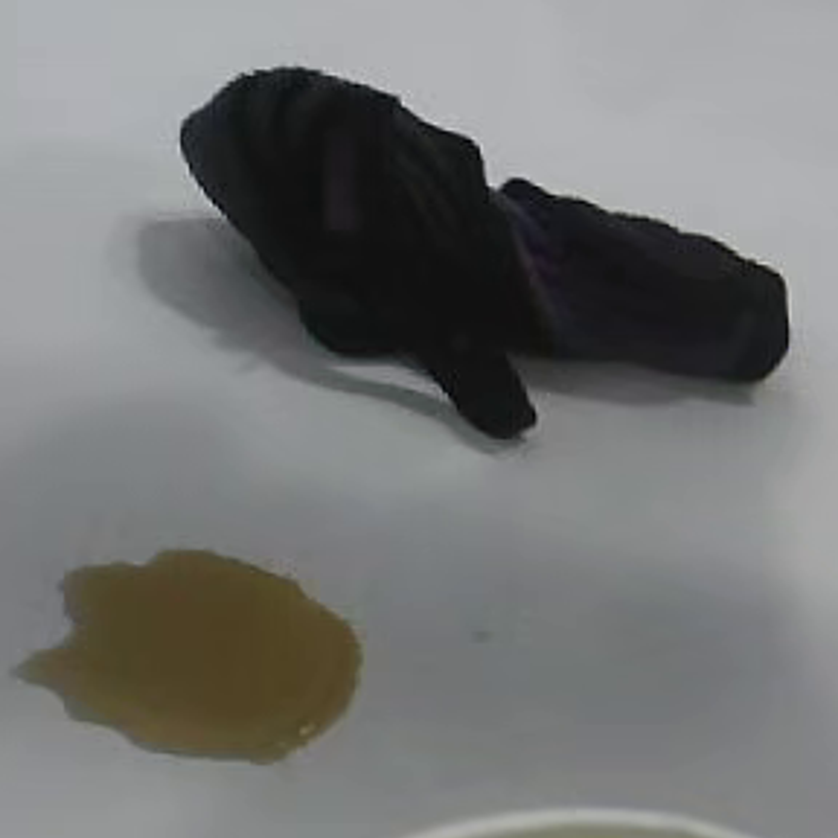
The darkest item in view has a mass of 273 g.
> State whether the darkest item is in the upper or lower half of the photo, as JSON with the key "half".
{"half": "upper"}
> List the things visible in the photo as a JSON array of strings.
["crumpled black fabric-like item", "brown spill or stain", "curved white rim", "pale grey surface"]
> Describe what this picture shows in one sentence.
A crumpled black fabric-like item lies on a pale grey surface near a brown spill or stain, with a curved white rim just showing at the bottom edge.
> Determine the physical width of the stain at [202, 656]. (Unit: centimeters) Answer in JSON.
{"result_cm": 4.7}
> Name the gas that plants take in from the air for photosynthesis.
Carbon dioxide
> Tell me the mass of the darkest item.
Its mass is 273 g.
